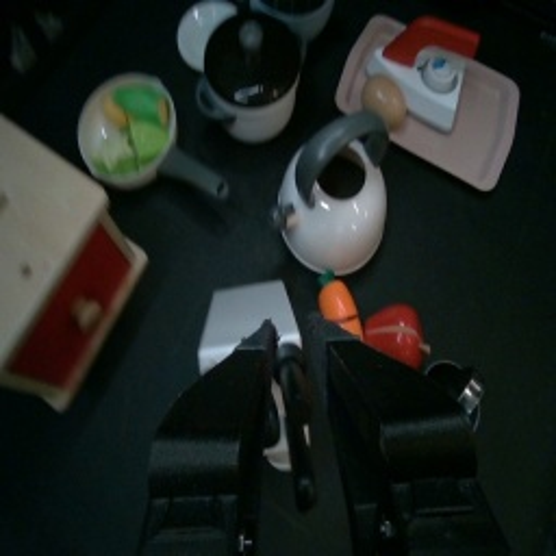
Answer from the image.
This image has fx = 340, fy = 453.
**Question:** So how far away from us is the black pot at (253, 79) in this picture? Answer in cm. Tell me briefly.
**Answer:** Around 39.9 cm.

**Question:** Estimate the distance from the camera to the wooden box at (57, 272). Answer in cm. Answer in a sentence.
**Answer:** The wooden box at (57, 272) sits about 24.1 cm away.

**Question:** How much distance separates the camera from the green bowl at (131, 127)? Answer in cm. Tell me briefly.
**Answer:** Close to 43.9 cm.

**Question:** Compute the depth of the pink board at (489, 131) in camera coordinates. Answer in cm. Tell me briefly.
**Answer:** About 44.5 cm.

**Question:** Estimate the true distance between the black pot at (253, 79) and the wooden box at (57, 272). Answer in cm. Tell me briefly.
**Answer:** About 26.7 cm apart.

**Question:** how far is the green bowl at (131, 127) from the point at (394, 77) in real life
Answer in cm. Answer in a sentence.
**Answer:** My estimate is 34.7 cm.

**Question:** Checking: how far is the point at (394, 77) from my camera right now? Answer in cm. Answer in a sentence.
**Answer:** The camera is 44.6 cm from the point at (394, 77).

